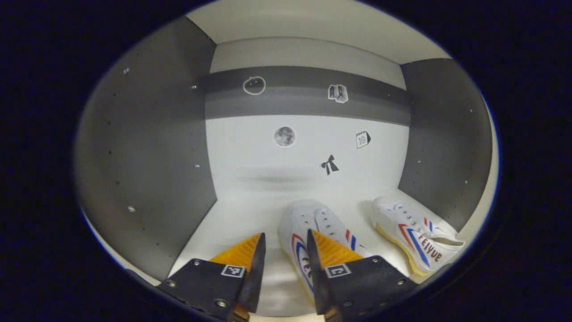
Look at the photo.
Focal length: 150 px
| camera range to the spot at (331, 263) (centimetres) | 7.4 |
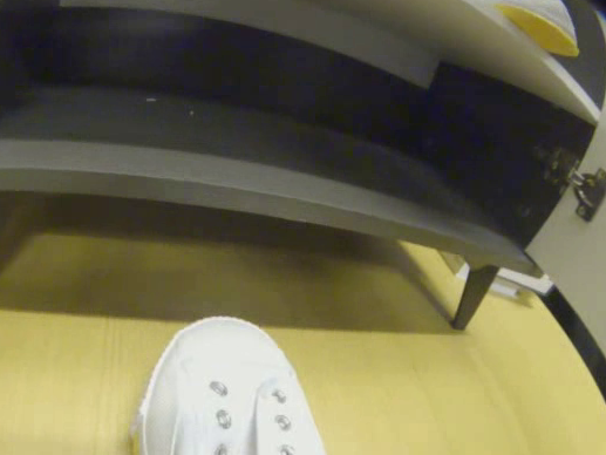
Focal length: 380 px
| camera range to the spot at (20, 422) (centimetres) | 15.0 |
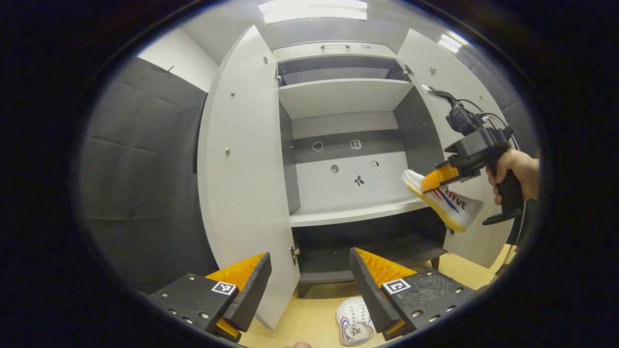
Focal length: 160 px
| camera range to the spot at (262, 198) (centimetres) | 26.9 |
